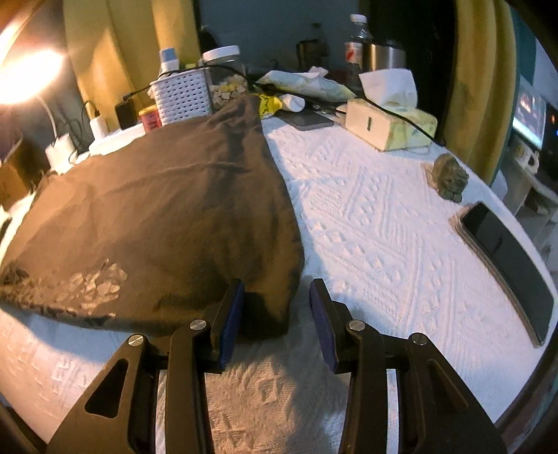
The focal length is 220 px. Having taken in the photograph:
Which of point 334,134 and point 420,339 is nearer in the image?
point 420,339

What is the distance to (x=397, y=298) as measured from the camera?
0.118 metres

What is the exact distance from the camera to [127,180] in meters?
0.218

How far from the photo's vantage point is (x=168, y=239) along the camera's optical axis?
14.9 centimetres

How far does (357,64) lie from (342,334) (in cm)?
47.4

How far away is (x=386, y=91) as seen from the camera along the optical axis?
0.220 m

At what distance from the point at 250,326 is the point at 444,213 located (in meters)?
0.202

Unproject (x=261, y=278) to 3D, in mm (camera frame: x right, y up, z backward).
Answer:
(-9, -31, -131)

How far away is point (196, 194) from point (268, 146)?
11.7 centimetres

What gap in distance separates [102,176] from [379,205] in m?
0.363

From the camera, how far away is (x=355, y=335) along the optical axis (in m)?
0.070

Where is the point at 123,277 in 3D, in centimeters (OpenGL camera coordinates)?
(-11.0, -3.5, -12.6)

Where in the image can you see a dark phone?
(506, 265)

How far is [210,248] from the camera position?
144 mm

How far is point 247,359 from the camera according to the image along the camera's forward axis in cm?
10.3

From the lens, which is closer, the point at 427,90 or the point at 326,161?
the point at 326,161

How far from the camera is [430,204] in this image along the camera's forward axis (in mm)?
175

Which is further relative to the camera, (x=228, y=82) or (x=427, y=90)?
(x=427, y=90)
